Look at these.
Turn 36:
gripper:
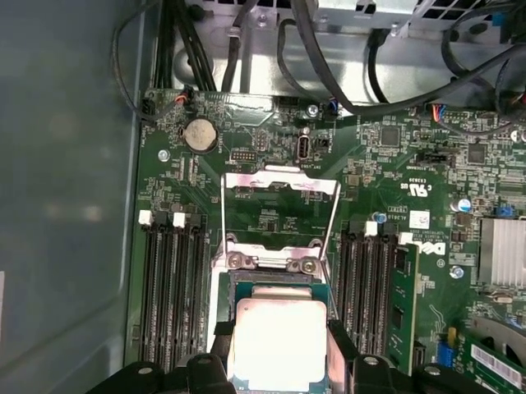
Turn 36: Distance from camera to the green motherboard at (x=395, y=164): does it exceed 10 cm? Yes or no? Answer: Yes.
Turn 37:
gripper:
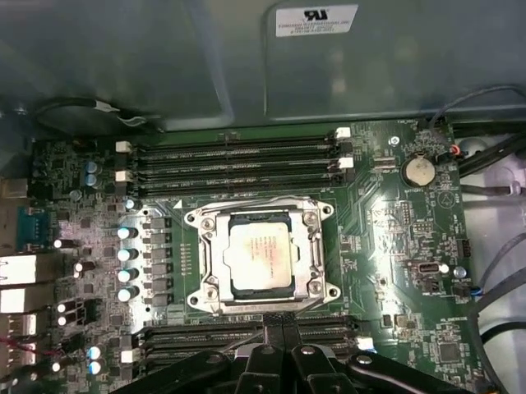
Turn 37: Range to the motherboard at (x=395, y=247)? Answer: Approximately 22.3 cm.
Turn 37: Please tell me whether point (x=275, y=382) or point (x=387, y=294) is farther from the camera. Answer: Point (x=387, y=294) is deeper.
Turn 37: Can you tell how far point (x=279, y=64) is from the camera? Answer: Point (x=279, y=64) sits about 15.5 cm away.
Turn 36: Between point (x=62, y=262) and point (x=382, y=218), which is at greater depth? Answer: Point (x=382, y=218), I'd say.
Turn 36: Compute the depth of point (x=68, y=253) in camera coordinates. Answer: The camera is 14.5 cm from point (x=68, y=253).
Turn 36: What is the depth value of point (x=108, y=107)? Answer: The depth is 17.4 cm.
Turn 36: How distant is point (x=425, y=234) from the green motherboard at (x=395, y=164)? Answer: ~5.0 cm
